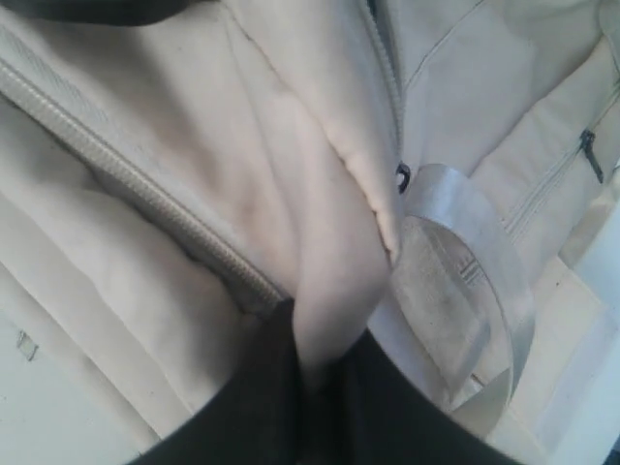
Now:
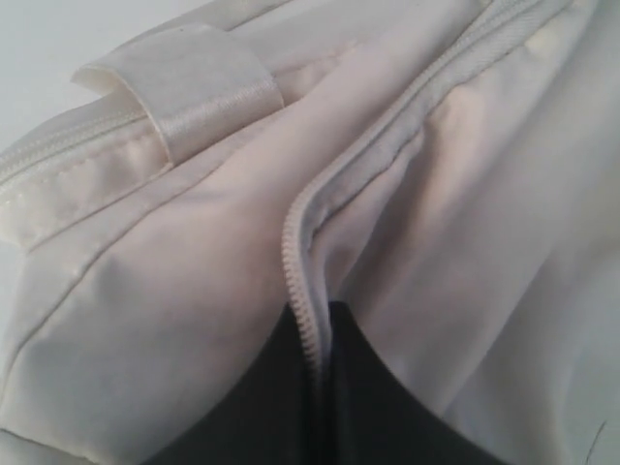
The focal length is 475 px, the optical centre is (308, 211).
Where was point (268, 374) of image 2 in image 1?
on the gripper
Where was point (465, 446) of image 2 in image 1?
on the gripper
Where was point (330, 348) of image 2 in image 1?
on the gripper
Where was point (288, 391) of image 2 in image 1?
on the gripper
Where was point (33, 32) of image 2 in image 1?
out of view
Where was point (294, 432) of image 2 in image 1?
on the gripper
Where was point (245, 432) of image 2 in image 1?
on the gripper
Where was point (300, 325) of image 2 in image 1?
on the gripper
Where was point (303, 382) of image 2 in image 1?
on the gripper
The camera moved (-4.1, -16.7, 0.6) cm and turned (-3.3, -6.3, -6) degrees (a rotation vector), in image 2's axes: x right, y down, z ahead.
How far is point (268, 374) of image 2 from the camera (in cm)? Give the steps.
Same point in image 1: it moves with the camera, so can't triangulate
Estimated depth ~ 8.4 cm
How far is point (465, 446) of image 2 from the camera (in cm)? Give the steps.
Same point in image 1: it moves with the camera, so can't triangulate
Estimated depth ~ 6.3 cm
